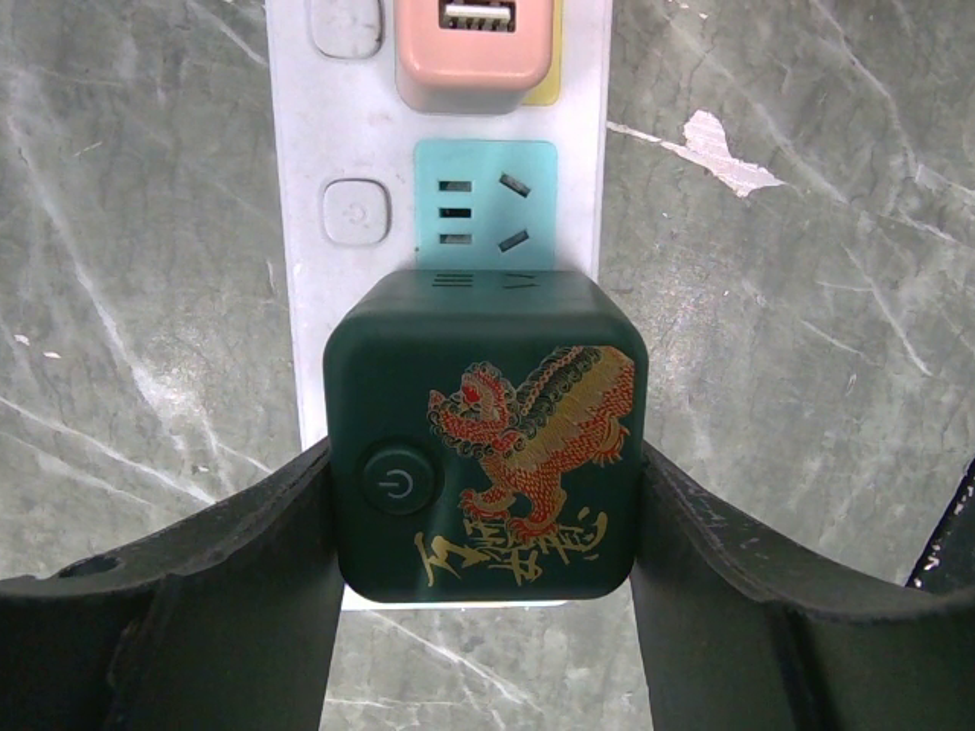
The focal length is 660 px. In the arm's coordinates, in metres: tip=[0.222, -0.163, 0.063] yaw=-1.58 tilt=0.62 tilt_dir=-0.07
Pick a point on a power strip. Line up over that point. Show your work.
Power strip: pixel (349, 130)
Going straight down, the gripper lands at: (493, 446)
Error right in the image ~ -0.034 m
Error up in the image ~ 0.070 m
Image right, in the arm's axes = (cos(yaw), sin(yaw)) = (cos(-1.58), sin(-1.58)) = (-0.009, -1.000)
Image up, in the arm's axes = (-sin(yaw), cos(yaw)) = (1.000, -0.009)
Move = error right * image right + error up * image up = -0.034 * (-0.009, -1.000) + 0.070 * (1.000, -0.009) = (0.070, 0.033) m
New position = tip + move = (0.222, -0.163) + (0.070, 0.033) = (0.292, -0.130) m
Length of the move = sqrt(0.070**2 + 0.033**2) = 0.077 m
Lined up before the move (within 0.02 m)? 0.077 >= 0.02, so no
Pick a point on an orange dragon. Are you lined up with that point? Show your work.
Orange dragon: pixel (543, 427)
Going straight down, the gripper lands at: (493, 446)
Error right in the image ~ 0.009 m
Error up in the image ~ 0.017 m
Image right, in the arm's axes = (cos(yaw), sin(yaw)) = (cos(-1.58), sin(-1.58)) = (-0.009, -1.000)
Image up, in the arm's axes = (-sin(yaw), cos(yaw)) = (1.000, -0.009)
Move = error right * image right + error up * image up = 0.009 * (-0.009, -1.000) + 0.017 * (1.000, -0.009) = (0.017, -0.009) m
New position = tip + move = (0.222, -0.163) + (0.017, -0.009) = (0.239, -0.172) m
Length of the move = sqrt(0.017**2 + (-0.009)**2) = 0.019 m
Lined up (within 0.02 m)? 0.019 < 0.02, so yes
